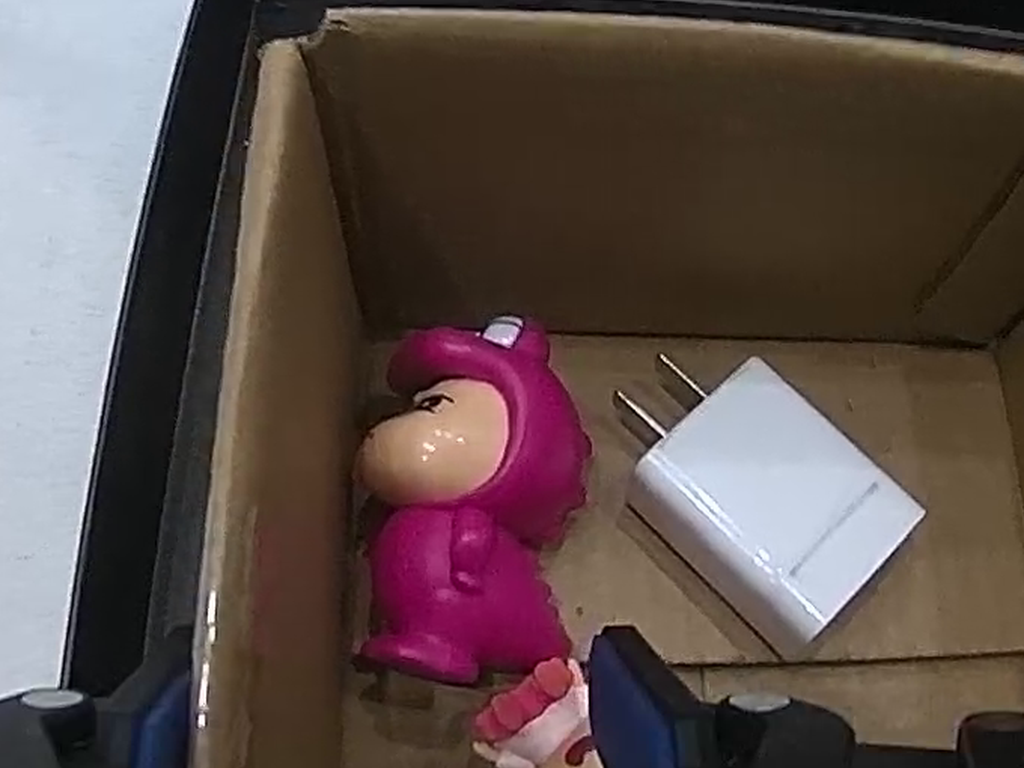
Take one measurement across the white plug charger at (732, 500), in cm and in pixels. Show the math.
True size ≈ 3.6 cm
Edge pixels: (679, 554), (821, 412)
Size in pixels = √((821 - 679)² + (554 - 412)²) = 201 px
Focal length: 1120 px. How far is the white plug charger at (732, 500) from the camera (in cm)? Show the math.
Depth = focal length · true size / size in pixels = 1120 · 3.6 / 201 = 20.1 cm
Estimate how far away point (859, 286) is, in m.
0.195
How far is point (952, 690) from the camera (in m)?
0.192
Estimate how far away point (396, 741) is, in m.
0.194
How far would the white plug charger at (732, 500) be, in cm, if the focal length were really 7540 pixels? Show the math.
Depth = focal length · true size / size in pixels = 7540 · 3.6 / 201 = 135.0 cm
